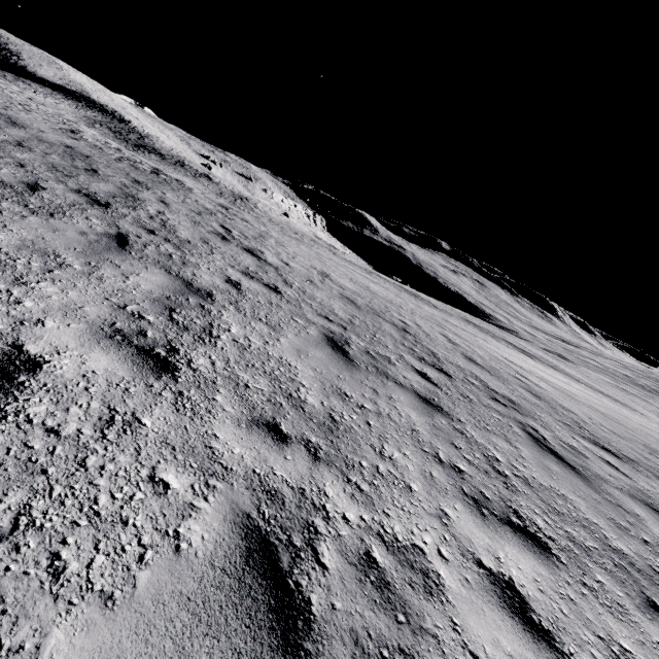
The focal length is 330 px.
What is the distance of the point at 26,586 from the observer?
1.40m

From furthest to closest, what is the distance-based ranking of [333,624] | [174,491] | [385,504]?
[385,504] > [174,491] > [333,624]

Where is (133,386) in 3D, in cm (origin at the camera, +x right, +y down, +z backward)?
(-165, 48, -278)

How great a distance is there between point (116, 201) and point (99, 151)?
7.46 meters

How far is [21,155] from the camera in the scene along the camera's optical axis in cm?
761

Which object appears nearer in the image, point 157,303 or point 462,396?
point 157,303

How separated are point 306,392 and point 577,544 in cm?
338

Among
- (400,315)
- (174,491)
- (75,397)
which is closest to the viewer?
(174,491)

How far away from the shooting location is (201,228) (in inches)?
366

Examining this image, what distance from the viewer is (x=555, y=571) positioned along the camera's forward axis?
9.93 feet

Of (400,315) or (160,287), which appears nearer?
(160,287)

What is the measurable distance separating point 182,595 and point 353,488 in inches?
60.7

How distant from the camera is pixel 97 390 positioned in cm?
256

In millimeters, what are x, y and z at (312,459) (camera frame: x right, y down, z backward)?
(-152, 1164, -2945)

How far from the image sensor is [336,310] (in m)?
7.91

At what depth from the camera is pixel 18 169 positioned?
6664 millimetres

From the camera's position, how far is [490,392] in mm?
7426

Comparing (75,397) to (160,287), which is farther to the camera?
(160,287)

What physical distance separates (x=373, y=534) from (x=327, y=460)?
73cm

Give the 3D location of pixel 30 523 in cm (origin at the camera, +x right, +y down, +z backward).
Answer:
(-146, 94, -160)

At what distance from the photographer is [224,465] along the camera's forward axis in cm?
245

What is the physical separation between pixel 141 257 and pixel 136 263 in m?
0.32

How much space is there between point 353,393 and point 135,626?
10.7 feet
